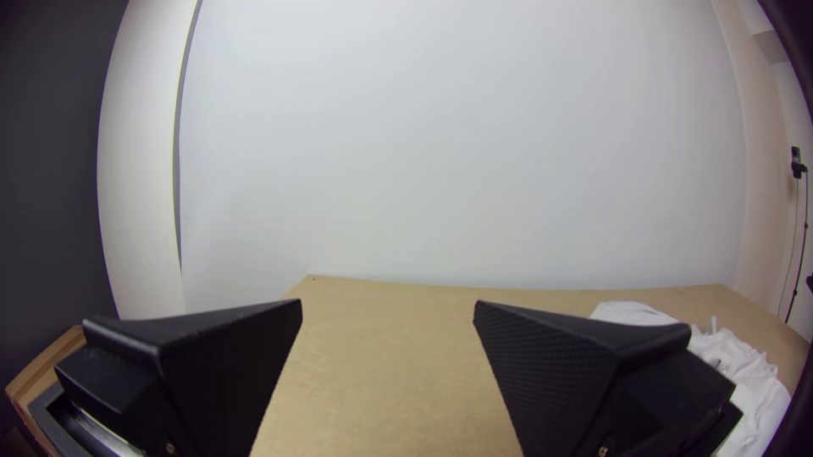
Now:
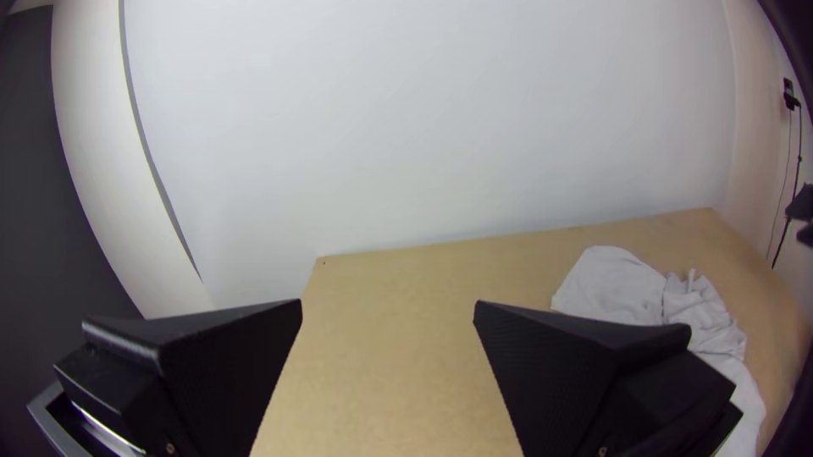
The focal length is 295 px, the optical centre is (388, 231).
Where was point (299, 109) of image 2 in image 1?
[331, 116]
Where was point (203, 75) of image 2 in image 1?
[253, 66]
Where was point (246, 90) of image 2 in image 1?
[288, 89]
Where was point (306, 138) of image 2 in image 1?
[330, 145]
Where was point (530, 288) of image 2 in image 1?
hidden
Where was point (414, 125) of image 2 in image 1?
[438, 153]
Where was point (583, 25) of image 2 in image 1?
[605, 85]
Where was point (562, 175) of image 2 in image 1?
[578, 231]
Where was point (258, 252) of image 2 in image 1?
[248, 257]
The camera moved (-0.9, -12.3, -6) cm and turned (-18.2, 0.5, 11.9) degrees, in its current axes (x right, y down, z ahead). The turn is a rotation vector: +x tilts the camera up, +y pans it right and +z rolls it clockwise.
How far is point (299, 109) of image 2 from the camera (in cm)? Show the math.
In image 1: (331, 116)
Lens distortion: too large to triangulate
Depth ≈ 50.5 cm
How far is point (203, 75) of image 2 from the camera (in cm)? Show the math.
In image 1: (253, 66)
Lens distortion: too large to triangulate
Depth ≈ 46.1 cm
